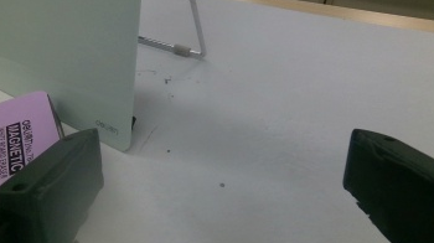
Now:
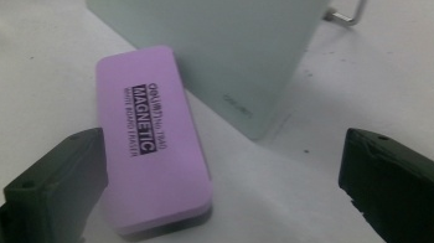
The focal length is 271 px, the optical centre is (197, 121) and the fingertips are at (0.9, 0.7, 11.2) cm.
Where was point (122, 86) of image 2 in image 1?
out of view
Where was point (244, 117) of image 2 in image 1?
[114, 134]
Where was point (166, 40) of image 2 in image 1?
[43, 87]
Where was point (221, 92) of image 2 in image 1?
[93, 119]
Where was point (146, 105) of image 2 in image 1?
[19, 137]
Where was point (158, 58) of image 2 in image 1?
[32, 101]
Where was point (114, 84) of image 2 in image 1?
out of view
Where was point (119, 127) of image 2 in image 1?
out of view
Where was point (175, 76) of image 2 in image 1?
[48, 111]
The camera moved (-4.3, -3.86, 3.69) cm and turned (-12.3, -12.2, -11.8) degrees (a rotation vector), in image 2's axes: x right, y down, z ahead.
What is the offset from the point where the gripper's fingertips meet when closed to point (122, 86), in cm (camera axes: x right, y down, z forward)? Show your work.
Same point in image 1: out of view, so can't triangulate
Depth ≈ 15.8 cm
Right of the camera = (x − centre x) × depth / focal length = (122 − 197) × 15.8 / 271 = -4.4 cm
Down from the camera = (y − centre y) × depth / focal length = (86 − 121) × 15.8 / 271 = -2.0 cm
From the fingertips = (right, down, depth) − fingertips = (-4.4, -2.0, 15.8) − (0.9, 0.7, 11.2) = (-5.3, -2.7, 4.6) cm
Between the fingers? no
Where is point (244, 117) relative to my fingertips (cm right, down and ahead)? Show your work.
Same point in image 1: (114, 134)
Lens distortion: small
Without the rotation = (114, 134) rotated by (12.3, 12.2, 11.8) degrees = (178, 65)
Disparity in x = 178 − 244 = -66 px
Pixels from centre = 178 − 197 = -19 px
Depth = (focal length × move right − pixels from centre × move ahead) / disparity = (271 × (-4.3) − (-19) × 3.69) / (-66) = (-1165.3 − (-70.11)) / (-66) = -1095.19 / (-66) = 16.6 cm
Right of the camera = (x − centre x) × depth / focal length = (244 − 197) × 16.6 / 271 = 2.9 cm
Down from the camera = (y − centre y) × depth / focal length = (117 − 121) × 16.6 / 271 = -0.2 cm
From the fingertips = (right, down, depth) − fingertips = (2.9, -0.2, 16.6) − (0.9, 0.7, 11.2) = (2.0, -0.9, 5.4) cm
Between the fingers? no
